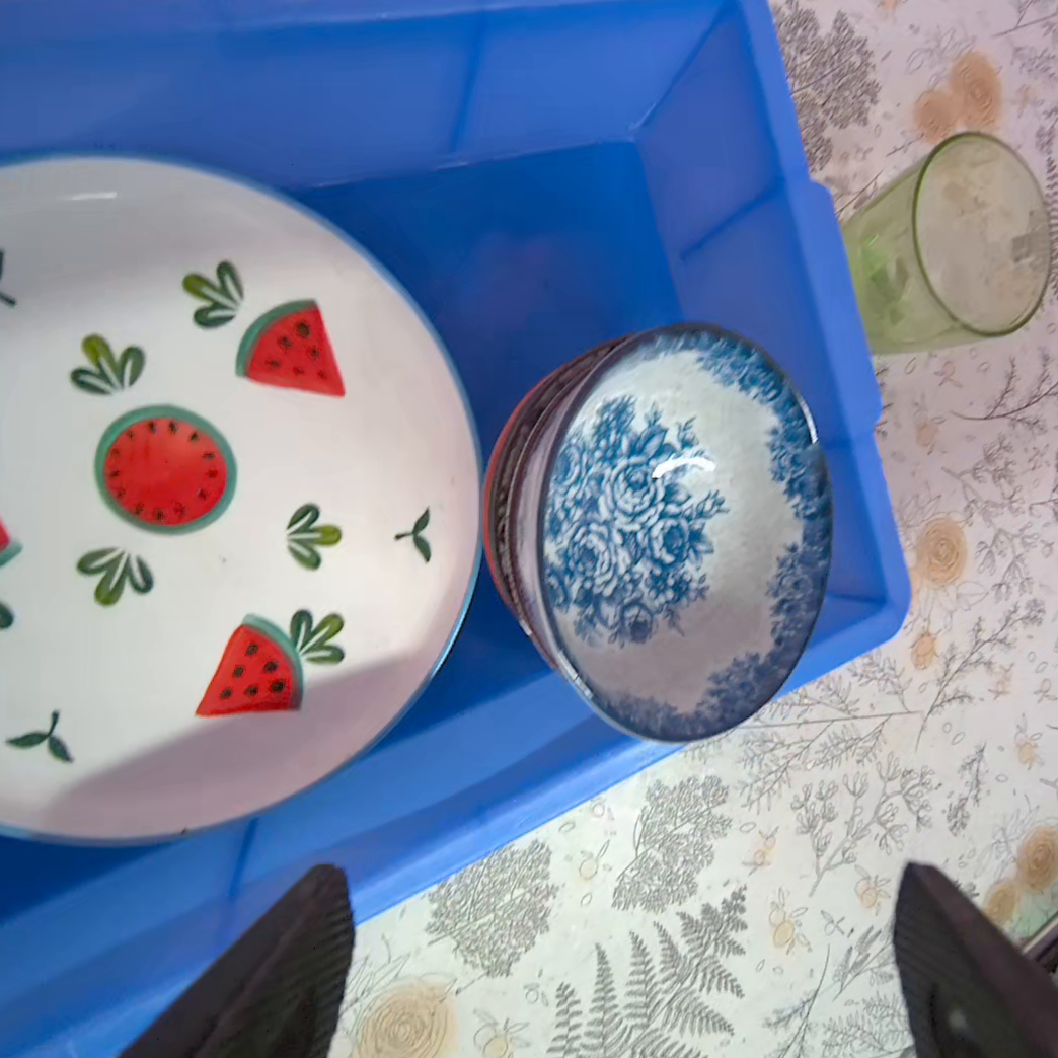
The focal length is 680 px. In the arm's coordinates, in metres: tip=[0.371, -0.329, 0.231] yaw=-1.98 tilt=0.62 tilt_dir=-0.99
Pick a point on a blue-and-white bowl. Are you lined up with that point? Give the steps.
Blue-and-white bowl: pixel (672, 494)
Going straight down, the gripper lands at: (439, 662)
Gap right in the image ~ 0.076 m
Gap up in the image ~ 0.064 m
Image right, in the arm's axes = (cos(yaw), sin(yaw)) = (cos(-1.98), sin(-1.98)) = (-0.398, -0.917)
Image up, in the arm's axes = (-sin(yaw), cos(yaw)) = (0.917, -0.398)
Move = gap right * image right + gap up * image up = 0.076 * (-0.398, -0.917) + 0.064 * (0.917, -0.398) = (0.028, -0.095) m
Target = tip + move = (0.371, -0.329) + (0.028, -0.095) = (0.399, -0.424) m
Length of the move = sqrt(0.028**2 + (-0.095)**2) = 0.099 m
Lined up (within 0.02 m)? 0.099 >= 0.02, so no
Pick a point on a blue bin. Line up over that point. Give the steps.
Blue bin: pixel (537, 131)
Going straight down, the gripper lands at: (439, 662)
Gap right in the image ~ 0.038 m
Gap up in the image ~ 0.215 m
Image right, in the arm's axes = (cos(yaw), sin(yaw)) = (cos(-1.98), sin(-1.98)) = (-0.398, -0.917)
Image up, in the arm's axes = (-sin(yaw), cos(yaw)) = (0.917, -0.398)
Move = gap right * image right + gap up * image up = 0.038 * (-0.398, -0.917) + 0.215 * (0.917, -0.398) = (0.182, -0.120) m
Target = tip + move = (0.371, -0.329) + (0.182, -0.120) = (0.553, -0.449) m
Length of the move = sqrt(0.182**2 + (-0.120)**2) = 0.218 m
Lined up before moving (within 0.02 m)? 0.218 >= 0.02, so no
